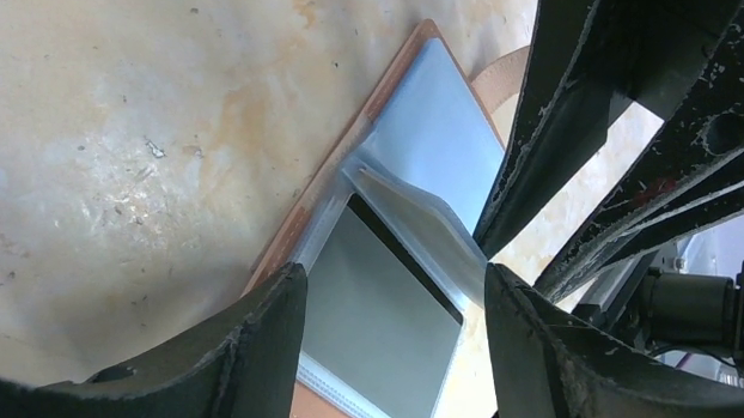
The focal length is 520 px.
> Distance from the end of the fingers to the dark-edged grey rectangle located at (380, 312), please.
(A) 3 centimeters
(B) 5 centimeters
(B)
